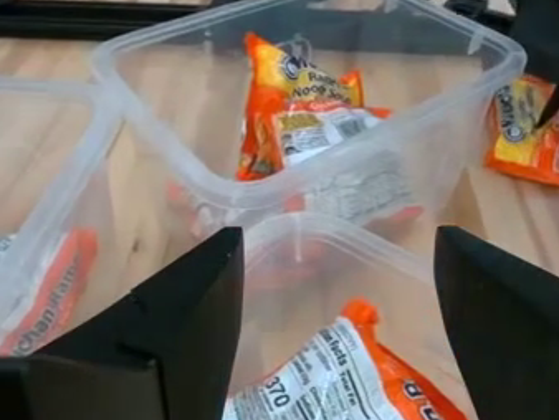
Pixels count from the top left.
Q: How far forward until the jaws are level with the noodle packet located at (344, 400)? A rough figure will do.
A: 0.05 meters
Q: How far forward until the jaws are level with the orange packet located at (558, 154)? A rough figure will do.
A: 0.36 meters
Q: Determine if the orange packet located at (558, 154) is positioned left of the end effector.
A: no
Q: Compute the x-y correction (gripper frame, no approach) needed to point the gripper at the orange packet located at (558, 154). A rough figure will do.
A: 0.23 meters to the right; 0.11 meters down
